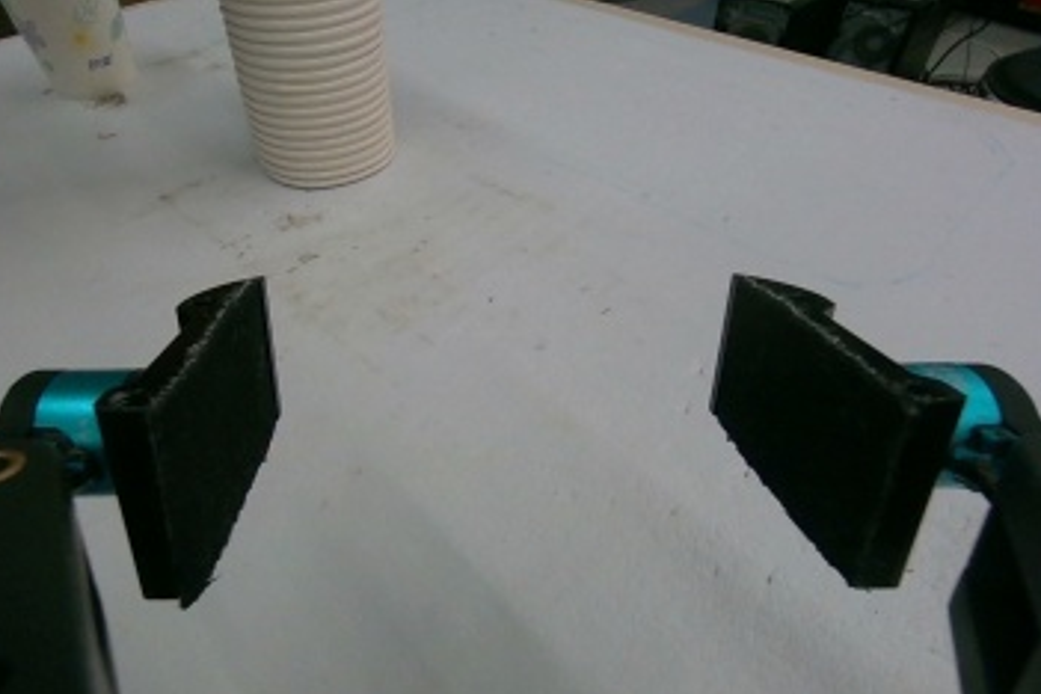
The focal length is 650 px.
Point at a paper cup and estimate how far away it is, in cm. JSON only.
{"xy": [306, 40], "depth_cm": 27.3}
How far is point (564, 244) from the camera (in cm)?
27.8
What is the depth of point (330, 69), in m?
0.284
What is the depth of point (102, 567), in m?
0.179
